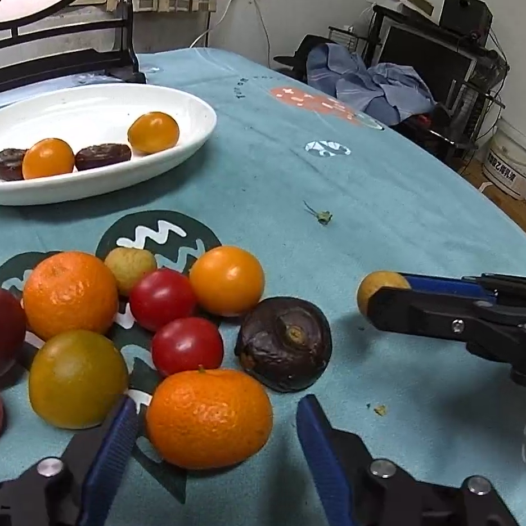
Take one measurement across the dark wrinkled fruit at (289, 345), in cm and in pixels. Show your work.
True size ≈ 4.4 cm
Edges: (238, 331), (330, 357)
Size in pixels = √((330 − 238)² + (357 − 331)²) = 96 px
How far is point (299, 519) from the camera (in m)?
0.115
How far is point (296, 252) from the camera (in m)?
0.213
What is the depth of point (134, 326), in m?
0.167
